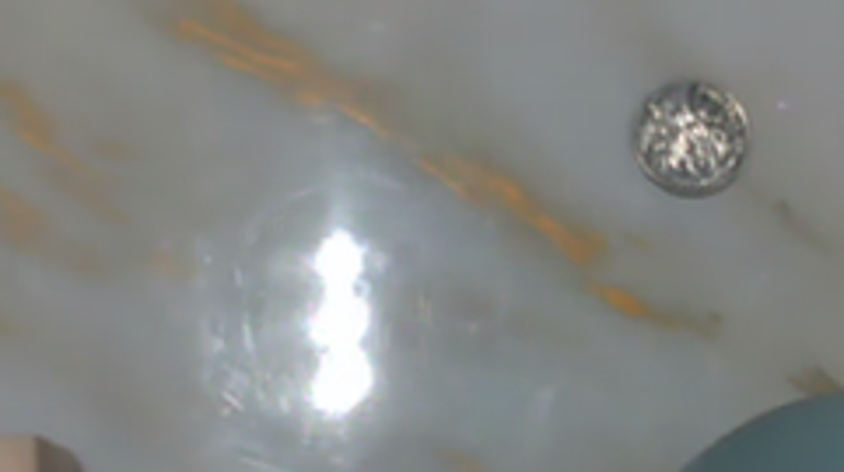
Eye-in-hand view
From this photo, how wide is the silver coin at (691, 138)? 2.4 cm
